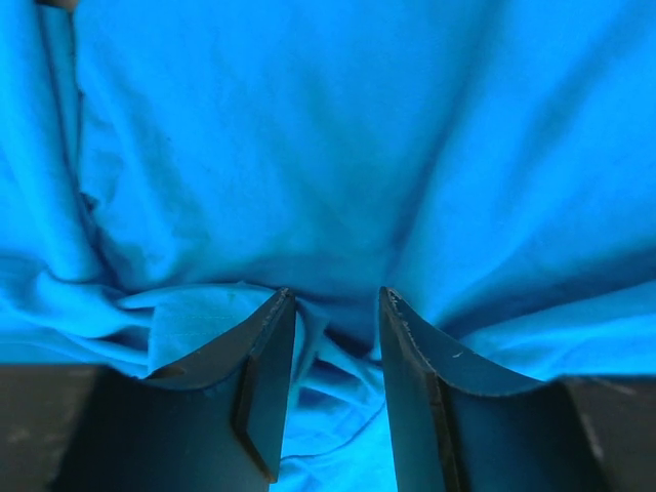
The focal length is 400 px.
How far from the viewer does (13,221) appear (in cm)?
18.5

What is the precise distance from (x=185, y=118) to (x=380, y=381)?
0.130 m

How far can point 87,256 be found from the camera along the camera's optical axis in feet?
0.592

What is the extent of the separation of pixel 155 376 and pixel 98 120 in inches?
5.41

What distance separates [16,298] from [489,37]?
0.226 m

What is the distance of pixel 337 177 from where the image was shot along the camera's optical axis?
5.90 inches

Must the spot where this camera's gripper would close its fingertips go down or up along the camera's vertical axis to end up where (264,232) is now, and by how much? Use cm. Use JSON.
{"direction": "up", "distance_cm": 2.5}

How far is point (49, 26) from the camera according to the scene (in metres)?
0.147

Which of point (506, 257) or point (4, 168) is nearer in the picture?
point (506, 257)

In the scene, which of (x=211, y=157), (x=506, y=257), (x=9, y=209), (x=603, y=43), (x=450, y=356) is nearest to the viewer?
(x=450, y=356)

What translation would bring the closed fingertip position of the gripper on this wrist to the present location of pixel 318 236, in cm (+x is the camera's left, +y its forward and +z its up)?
(0.7, 1.3, 2.3)

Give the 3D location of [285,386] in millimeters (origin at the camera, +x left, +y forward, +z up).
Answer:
(15, 121, -43)

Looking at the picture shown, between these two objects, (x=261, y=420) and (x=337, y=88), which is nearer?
(x=261, y=420)

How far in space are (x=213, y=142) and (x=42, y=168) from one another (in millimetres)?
71

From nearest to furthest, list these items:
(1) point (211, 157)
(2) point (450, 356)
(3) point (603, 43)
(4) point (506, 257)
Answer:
(2) point (450, 356) < (3) point (603, 43) < (4) point (506, 257) < (1) point (211, 157)

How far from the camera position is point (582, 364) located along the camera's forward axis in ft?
0.478

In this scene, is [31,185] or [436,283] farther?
[31,185]

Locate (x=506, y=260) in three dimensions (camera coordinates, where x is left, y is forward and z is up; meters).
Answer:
(-0.060, 0.138, -0.005)

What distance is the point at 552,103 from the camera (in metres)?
0.119

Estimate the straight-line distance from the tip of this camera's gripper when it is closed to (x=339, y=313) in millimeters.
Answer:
22

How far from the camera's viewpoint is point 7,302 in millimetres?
186

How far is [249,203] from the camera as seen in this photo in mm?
166

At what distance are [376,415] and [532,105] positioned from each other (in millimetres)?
130

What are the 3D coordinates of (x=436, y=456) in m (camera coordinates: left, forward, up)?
(-0.016, 0.062, -0.033)

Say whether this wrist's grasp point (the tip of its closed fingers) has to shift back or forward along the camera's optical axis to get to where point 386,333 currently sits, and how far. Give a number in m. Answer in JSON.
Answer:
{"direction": "back", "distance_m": 0.025}

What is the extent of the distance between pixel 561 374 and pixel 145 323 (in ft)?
0.572

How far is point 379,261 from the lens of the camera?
0.157 metres
